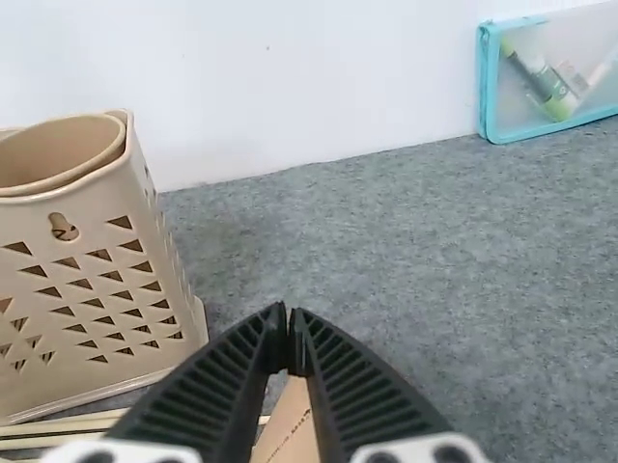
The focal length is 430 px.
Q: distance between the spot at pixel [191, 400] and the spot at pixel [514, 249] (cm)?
My estimate is 33.1 cm.
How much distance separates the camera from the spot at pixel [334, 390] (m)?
The depth is 0.095 m.
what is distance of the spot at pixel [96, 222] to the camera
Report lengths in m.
Looks like 0.223 m.
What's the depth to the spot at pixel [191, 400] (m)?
I'd estimate 0.089 m.
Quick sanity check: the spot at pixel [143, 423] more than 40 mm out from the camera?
yes
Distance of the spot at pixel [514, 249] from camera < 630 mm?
yes
